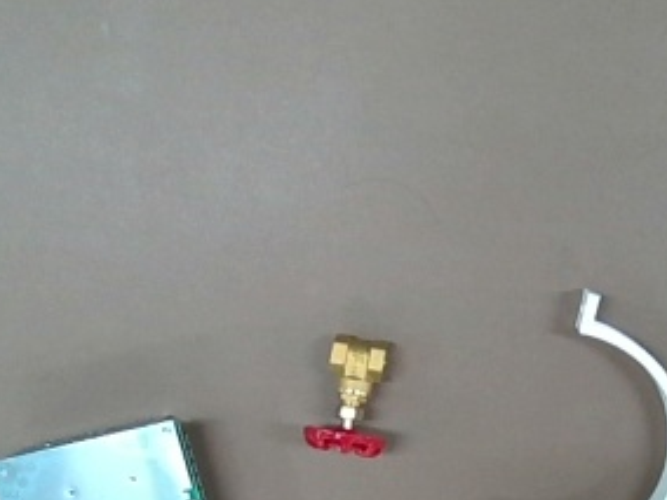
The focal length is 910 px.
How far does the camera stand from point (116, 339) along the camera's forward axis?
2.007 feet

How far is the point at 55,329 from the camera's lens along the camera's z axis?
61.7cm

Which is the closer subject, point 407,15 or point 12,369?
point 407,15

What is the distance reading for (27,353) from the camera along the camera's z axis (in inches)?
24.42

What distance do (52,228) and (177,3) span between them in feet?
0.537

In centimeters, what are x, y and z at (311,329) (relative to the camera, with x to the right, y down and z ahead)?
(-1.4, 5.3, 59.4)

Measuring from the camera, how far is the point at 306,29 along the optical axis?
59.1 centimetres

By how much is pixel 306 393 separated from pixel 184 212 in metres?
0.140

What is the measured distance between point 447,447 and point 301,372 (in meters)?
0.108

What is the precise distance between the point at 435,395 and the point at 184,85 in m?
0.253

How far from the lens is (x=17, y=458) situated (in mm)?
585

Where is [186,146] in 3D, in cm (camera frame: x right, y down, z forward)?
(-9.2, -6.3, 60.2)

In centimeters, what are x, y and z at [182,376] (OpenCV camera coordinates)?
(-9.9, 8.5, 60.6)

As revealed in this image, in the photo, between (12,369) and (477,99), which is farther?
(12,369)

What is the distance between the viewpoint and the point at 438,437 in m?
0.585

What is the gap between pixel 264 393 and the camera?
23.59 inches

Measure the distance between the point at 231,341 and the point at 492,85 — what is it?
0.761ft

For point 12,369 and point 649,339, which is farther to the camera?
point 12,369

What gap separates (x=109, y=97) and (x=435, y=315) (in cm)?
24.9

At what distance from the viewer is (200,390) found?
23.82 inches

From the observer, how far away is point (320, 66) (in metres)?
0.590
